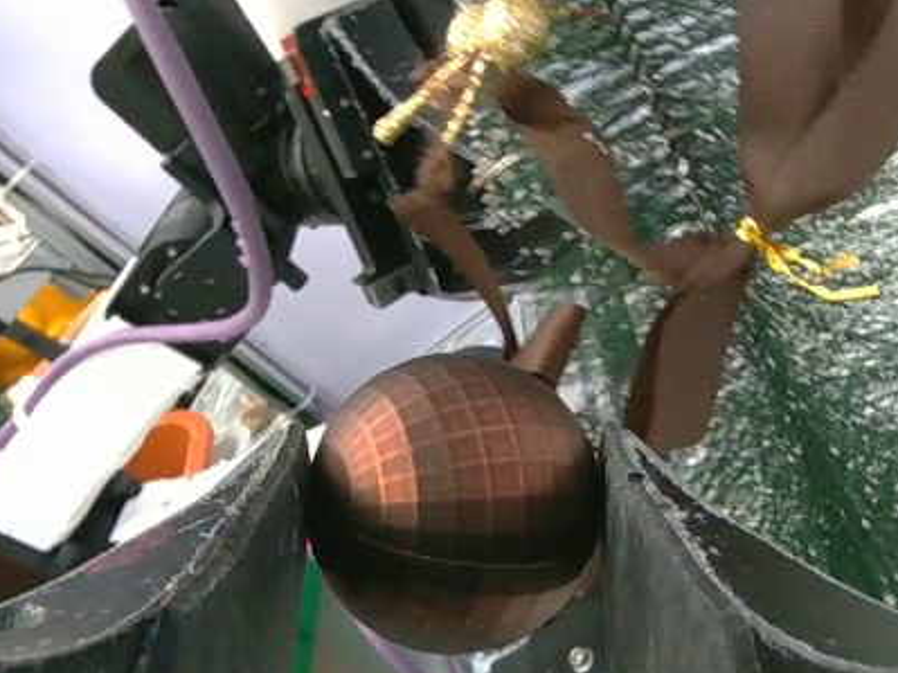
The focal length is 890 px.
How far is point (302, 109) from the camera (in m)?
0.289
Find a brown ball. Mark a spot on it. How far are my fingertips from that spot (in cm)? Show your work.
Where the fingertips would meet: at (461, 449), depth ≈ 14.9 cm
Brown ball: at (455, 489), depth ≈ 12.3 cm
Forward = object depth − fingertip depth = 12.3 − 14.9 = -2.6 cm
Right of the fingertips ≈ 0.0 cm
Down from the fingertips ≈ 0.2 cm
Straight-line distance = √(forward² + right² + down²) = √((-2.6)² + 0.0² + 0.2²) = 2.6 cm
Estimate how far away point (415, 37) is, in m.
0.279
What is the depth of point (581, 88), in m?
0.204
